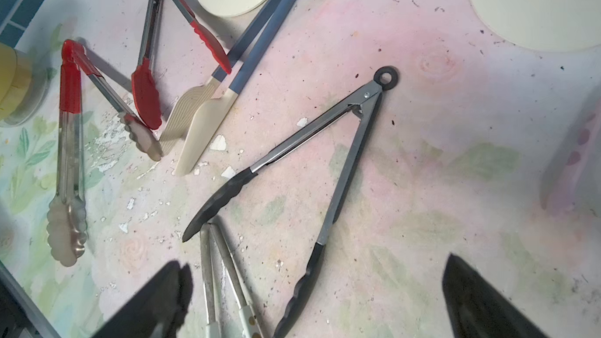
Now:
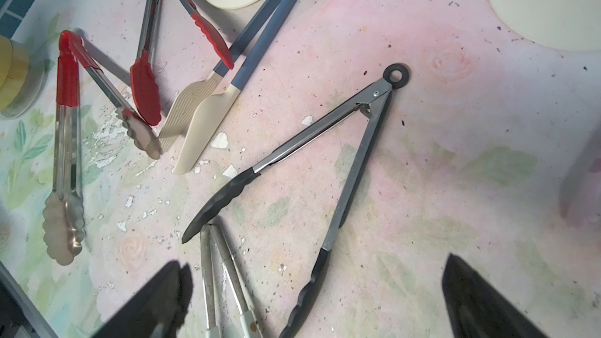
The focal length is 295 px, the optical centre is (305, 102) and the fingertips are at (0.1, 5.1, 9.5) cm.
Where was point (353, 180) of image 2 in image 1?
[346, 178]
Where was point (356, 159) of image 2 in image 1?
[349, 158]
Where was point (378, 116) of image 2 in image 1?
[369, 116]
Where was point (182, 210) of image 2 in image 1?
[182, 211]
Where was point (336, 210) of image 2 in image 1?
[330, 207]
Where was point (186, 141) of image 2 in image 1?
[186, 144]
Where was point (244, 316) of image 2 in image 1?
[243, 311]
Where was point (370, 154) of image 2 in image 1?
[362, 152]
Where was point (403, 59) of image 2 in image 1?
[393, 62]
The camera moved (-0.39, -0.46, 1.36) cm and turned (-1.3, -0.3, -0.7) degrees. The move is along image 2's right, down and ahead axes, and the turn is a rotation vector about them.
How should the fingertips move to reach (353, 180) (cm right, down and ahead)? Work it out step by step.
Same point in image 1: (346, 178)
Lens distortion: small, but non-square pixels can throw off triangulation
Estimated depth ≈ 25.7 cm
Right of the camera ≈ 4.2 cm
Down from the camera ≈ 6.4 cm
Offset = (right, down, depth) - fingertips = (4.2, 6.4, 25.7) - (0.1, 5.1, 9.5) = (4.1, 1.3, 16.2) cm
Would closing now pinch that exact spot? no
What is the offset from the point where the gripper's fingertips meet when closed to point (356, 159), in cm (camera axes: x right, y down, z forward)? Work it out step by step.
Same point in image 1: (349, 158)
Lens distortion: small
Corrected for the turn = (349, 158) rotated by (1.3, 0.3, 0.7) degrees = (350, 152)
Parallax in y = 152 - 159 = -7 px, too small to triangulate
Estimated depth ≈ 26.3 cm
Right of the camera ≈ 4.6 cm
Down from the camera ≈ 4.8 cm
Offset = (right, down, depth) - fingertips = (4.6, 4.8, 26.3) - (0.1, 5.1, 9.5) = (4.5, -0.3, 16.8) cm
Would closing now pinch that exact spot? no
